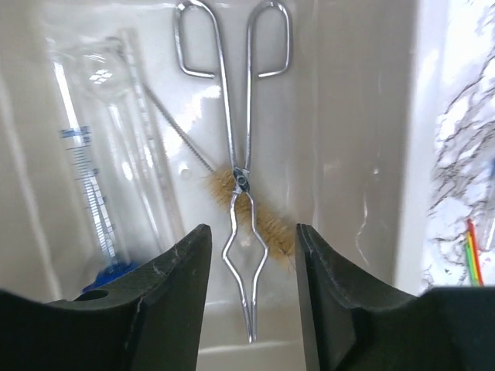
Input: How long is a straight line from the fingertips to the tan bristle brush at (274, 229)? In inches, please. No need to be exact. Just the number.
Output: 5
